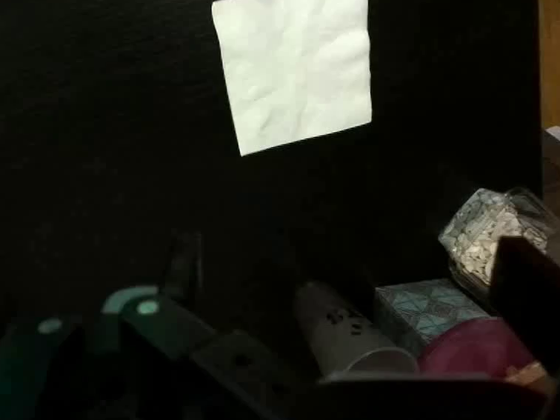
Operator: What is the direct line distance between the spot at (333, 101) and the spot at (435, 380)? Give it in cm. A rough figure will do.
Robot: Roughly 55cm.
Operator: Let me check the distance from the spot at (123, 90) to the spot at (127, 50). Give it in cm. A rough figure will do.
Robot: Best guess: 4cm.
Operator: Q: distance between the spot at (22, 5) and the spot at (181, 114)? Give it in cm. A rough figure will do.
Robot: Straight line: 18cm.
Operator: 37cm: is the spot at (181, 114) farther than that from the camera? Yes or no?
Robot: Yes.
